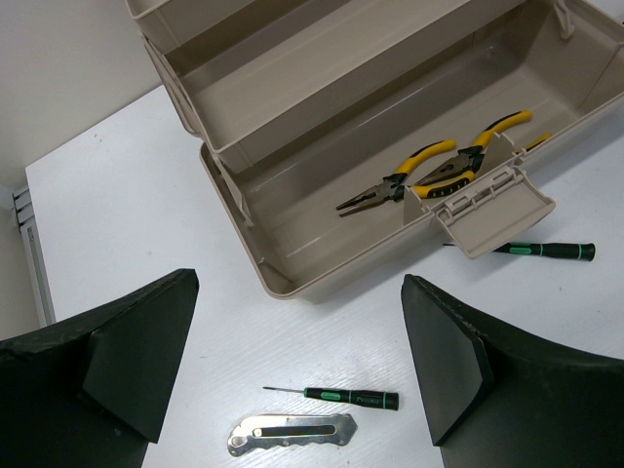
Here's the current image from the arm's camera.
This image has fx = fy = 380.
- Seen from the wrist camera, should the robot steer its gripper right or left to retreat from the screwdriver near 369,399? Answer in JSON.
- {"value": "left"}
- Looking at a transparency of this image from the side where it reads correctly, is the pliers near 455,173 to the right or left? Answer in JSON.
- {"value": "right"}
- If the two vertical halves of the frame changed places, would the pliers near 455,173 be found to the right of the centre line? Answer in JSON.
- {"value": "no"}
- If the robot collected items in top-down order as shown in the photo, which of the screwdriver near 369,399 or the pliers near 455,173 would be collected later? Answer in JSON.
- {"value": "the screwdriver"}
